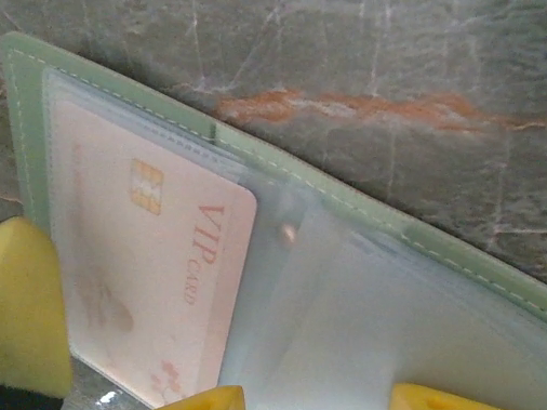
After rotating the photo 90 degrees clockwise, is the gold chip at (146, 187) lower or higher than the wallet at (290, 167)?
A. lower
B. higher
B. higher

Which side of the wallet at (290, 167) would I tap, left or right as seen in the image, to move it closer to the gold chip at (146, 187)?
A. right
B. left
A. right

